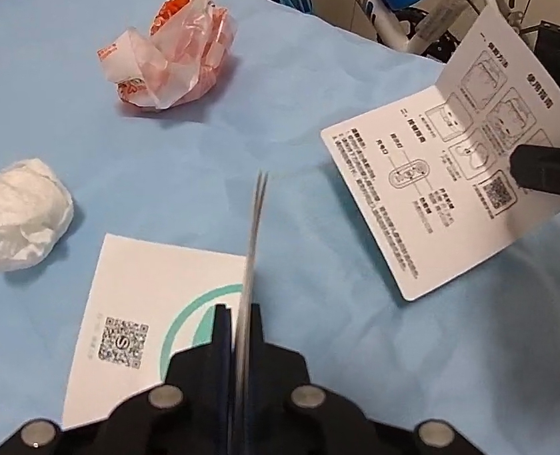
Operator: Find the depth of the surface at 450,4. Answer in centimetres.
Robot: 53.3cm
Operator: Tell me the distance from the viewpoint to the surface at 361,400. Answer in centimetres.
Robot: 15.5cm
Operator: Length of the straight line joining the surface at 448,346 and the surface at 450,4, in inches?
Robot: 22.5in
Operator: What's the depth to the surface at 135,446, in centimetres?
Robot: 6.3cm
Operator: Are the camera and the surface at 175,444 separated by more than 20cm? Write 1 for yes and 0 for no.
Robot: 0
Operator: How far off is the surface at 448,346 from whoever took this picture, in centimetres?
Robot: 17.0cm
